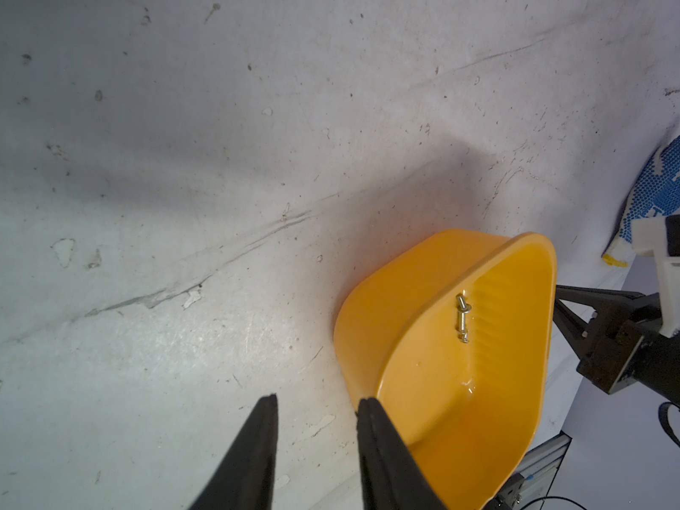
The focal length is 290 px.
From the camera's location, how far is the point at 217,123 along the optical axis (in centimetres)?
12.9

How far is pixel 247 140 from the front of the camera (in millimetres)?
138

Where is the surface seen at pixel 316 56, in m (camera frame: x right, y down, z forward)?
(-0.012, -0.095, 0.144)

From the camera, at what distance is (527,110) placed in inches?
9.84

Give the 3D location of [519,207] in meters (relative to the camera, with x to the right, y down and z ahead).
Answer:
(0.171, -0.043, 0.287)

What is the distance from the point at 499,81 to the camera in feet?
0.726

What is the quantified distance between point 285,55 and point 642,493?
0.859 metres

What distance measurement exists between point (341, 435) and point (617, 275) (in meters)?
0.535

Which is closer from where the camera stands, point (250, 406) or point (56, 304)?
point (56, 304)

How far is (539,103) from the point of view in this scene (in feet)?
0.843

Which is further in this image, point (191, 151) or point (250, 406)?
point (250, 406)

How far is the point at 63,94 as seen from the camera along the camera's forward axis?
99 mm

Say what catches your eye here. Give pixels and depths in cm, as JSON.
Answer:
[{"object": "box", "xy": [474, 419], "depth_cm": 31.4}]

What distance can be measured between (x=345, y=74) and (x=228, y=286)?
0.125 meters

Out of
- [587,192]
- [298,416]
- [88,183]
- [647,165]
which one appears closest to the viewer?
[88,183]

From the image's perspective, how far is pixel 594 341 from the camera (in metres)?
0.283

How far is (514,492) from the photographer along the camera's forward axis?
51.5 centimetres

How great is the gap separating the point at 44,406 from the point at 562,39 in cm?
41.5
